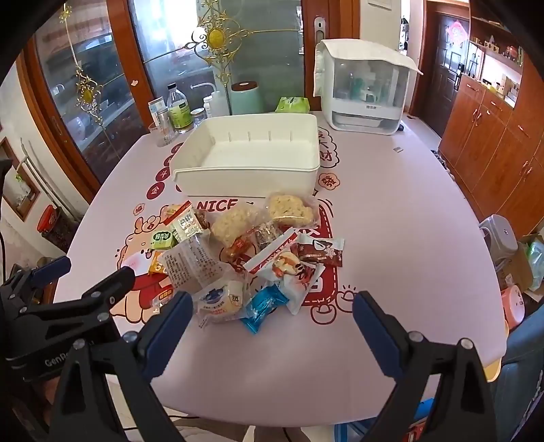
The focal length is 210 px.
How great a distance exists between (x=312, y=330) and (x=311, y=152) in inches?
16.38

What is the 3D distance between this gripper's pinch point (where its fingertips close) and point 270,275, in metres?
0.143

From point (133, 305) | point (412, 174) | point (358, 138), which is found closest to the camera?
point (133, 305)

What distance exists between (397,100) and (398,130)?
0.526 feet

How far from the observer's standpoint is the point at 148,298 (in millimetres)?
319

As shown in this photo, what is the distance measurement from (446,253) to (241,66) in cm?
83.1

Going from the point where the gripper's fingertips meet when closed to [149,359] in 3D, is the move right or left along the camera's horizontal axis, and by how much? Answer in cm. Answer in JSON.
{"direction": "left", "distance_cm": 4.9}

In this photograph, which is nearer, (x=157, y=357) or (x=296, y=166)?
(x=157, y=357)

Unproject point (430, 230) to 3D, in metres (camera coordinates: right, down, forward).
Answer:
(0.339, -0.008, 0.354)

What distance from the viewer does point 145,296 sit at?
12.64 inches

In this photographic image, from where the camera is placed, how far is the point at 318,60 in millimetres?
473

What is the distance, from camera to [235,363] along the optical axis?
25.7 cm

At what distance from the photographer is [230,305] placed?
10.56 inches

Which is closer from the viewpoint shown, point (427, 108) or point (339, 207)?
point (339, 207)

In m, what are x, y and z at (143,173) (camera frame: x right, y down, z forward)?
(-0.403, -0.188, 0.539)

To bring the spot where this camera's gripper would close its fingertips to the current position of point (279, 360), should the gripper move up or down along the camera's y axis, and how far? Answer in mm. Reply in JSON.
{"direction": "down", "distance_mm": 143}

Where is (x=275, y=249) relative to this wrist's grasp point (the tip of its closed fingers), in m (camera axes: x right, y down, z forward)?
(0.003, -0.016, 0.159)

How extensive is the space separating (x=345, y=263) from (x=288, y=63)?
0.695 metres

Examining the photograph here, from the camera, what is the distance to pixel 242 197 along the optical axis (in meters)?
0.436

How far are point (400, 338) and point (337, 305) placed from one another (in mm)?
244

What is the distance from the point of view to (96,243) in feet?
1.314

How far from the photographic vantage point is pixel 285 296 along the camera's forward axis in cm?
28.2

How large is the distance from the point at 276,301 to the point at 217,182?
0.257 meters

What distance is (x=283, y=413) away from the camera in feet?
0.687

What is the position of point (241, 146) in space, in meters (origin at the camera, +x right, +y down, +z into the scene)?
(-0.087, -0.246, 0.546)

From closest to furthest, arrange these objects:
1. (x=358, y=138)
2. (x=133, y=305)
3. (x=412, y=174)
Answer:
(x=133, y=305)
(x=412, y=174)
(x=358, y=138)

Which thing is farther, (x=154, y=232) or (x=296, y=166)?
(x=296, y=166)
